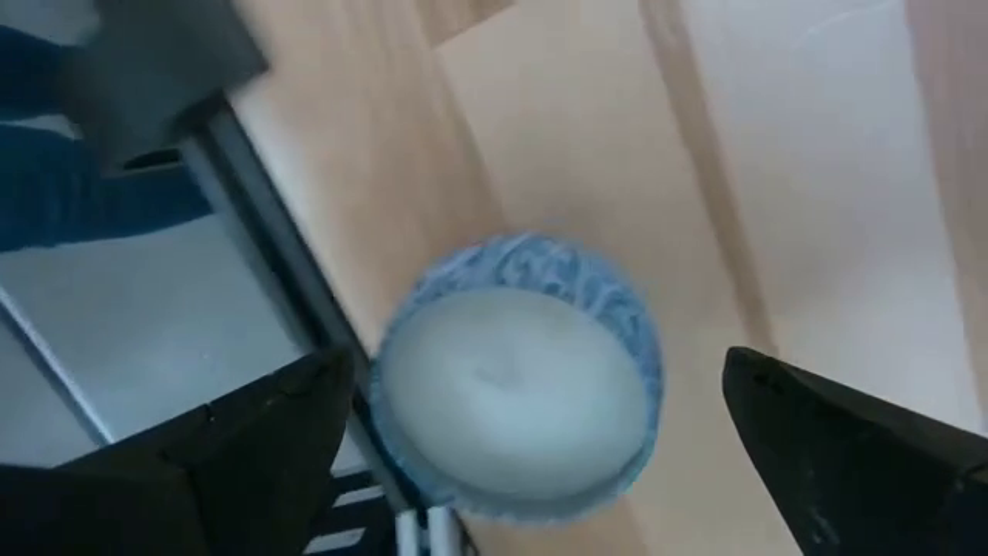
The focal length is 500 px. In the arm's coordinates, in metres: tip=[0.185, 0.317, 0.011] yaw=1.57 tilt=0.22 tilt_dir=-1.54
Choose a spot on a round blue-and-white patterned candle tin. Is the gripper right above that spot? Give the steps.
Round blue-and-white patterned candle tin: at (516, 380)
Where the gripper would land: (543, 366)
Gap right in the picture: about -0.003 m
Gap up in the picture: about 0.004 m
Picture right, in the arm's axes = (cos(yaw), sin(yaw)) = (cos(1.57), sin(1.57)) = (0.001, 1.000)
Picture up, in the arm's axes = (-sin(yaw), cos(yaw)) = (-1.000, 0.001)
Move = gap right * picture right + gap up * picture up = -0.003 * (0.001, 1.000) + 0.004 * (-1.000, 0.001) = (-0.004, -0.003) m
Target = tip + move = (0.185, 0.317) + (-0.004, -0.003) = (0.181, 0.314) m
Length of the move = sqrt((-0.004)^2 + (-0.003)^2) = 0.005 m
Lined up (within 0.02 m)? 0.005 < 0.02, so yes
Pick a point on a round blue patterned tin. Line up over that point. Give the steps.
Round blue patterned tin: at (533, 263)
Where the gripper would land: (543, 366)
Gap right in the picture: about -0.001 m
Gap up in the picture: about 0.027 m
Picture right, in the arm's axes = (cos(yaw), sin(yaw)) = (cos(1.57), sin(1.57)) = (0.001, 1.000)
Picture up, in the arm's axes = (-sin(yaw), cos(yaw)) = (-1.000, 0.001)
Move = gap right * picture right + gap up * picture up = -0.001 * (0.001, 1.000) + 0.027 * (-1.000, 0.001) = (-0.027, -0.001) m
Target = tip + move = (0.185, 0.317) + (-0.027, -0.001) = (0.158, 0.316) m
Length of the move = sqrt((-0.027)^2 + (-0.001)^2) = 0.027 m
Lined up already (within 0.02 m)? 0.027 >= 0.02, so no
